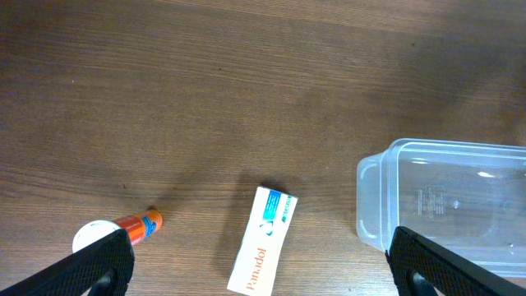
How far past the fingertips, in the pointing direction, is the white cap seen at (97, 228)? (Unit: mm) 75 mm from the fingertips.
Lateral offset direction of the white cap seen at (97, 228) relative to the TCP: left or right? Left for the white cap seen at (97, 228).
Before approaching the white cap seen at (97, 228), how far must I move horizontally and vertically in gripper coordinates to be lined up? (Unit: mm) It's 120 mm left and 64 mm down.
